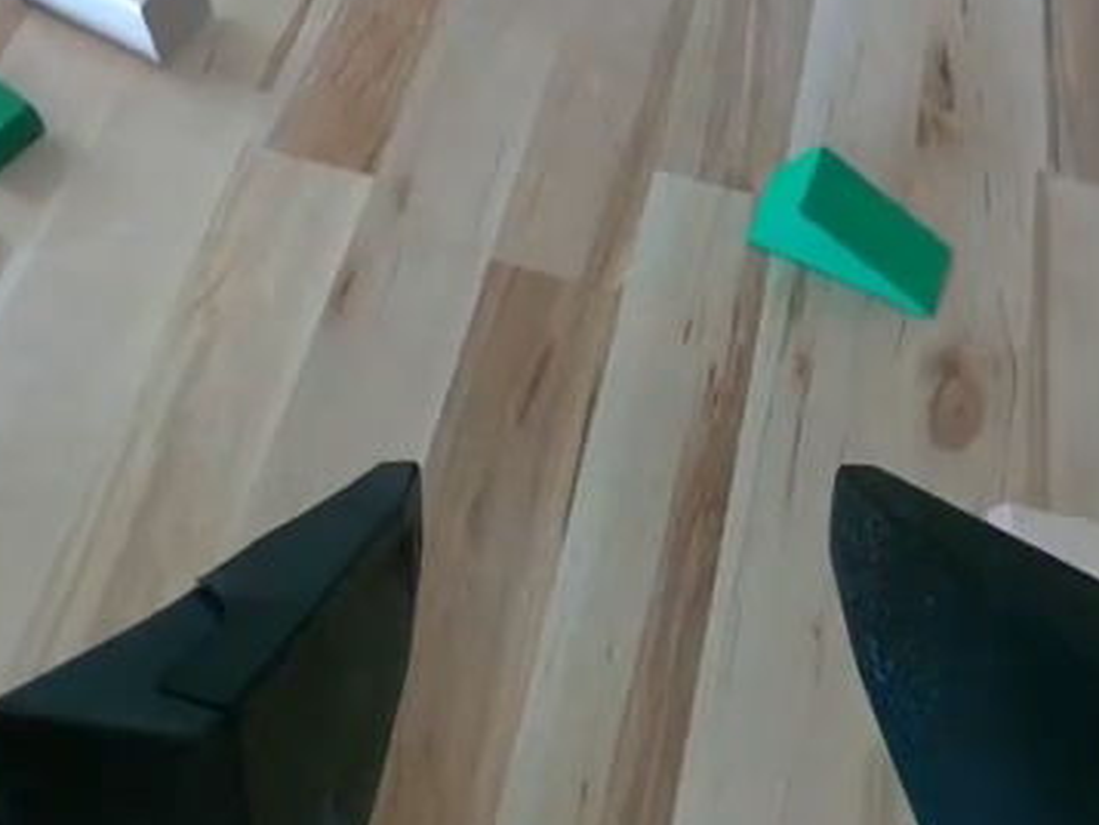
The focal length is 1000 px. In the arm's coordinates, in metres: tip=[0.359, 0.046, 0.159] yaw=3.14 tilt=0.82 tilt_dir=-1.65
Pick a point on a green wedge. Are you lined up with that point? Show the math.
Green wedge: pixel (848, 232)
Spot straight below the gripper: (539, 708)
Gap right in the image ≈ 0.096 m
Gap up in the image ≈ 0.141 m
Image right, in the arm's axes = (cos(yaw), sin(yaw)) = (cos(3.14), sin(3.14)) = (-1.000, 0.002)
Image up, in the arm's axes = (-sin(yaw), cos(yaw)) = (-0.002, -1.000)
Move = gap right × image right + gap up × image up = 0.096 × (-1.000, 0.002) + 0.141 × (-0.002, -1.000) = (-0.096, -0.141) m
New position = tip + move = (0.359, 0.046) + (-0.096, -0.141) = (0.263, -0.095) m
Distance to move = √((-0.096)² + (-0.141)²) = 0.171 m
Lined up (within 0.02 m)? 0.171 ≥ 0.02, so no
